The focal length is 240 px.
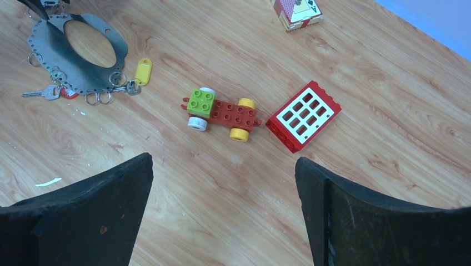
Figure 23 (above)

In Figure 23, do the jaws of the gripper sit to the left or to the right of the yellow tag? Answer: Right.
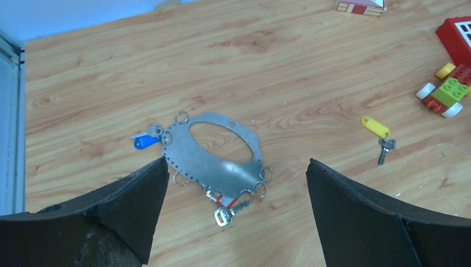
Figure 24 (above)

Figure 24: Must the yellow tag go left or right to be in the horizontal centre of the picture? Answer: Left.
